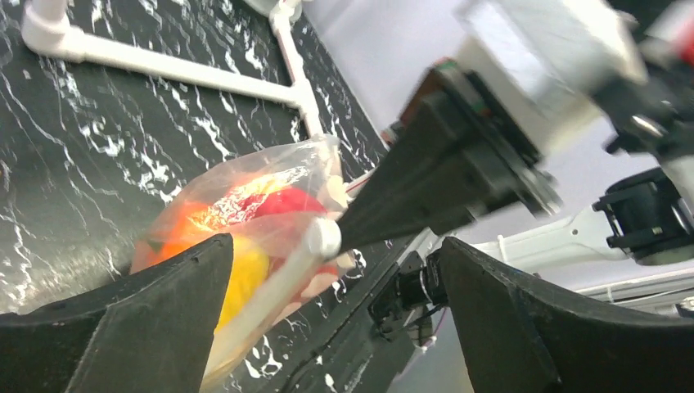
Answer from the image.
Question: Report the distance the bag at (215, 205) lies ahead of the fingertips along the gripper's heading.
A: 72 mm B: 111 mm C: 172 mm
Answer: A

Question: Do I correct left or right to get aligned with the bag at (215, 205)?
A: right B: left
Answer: B

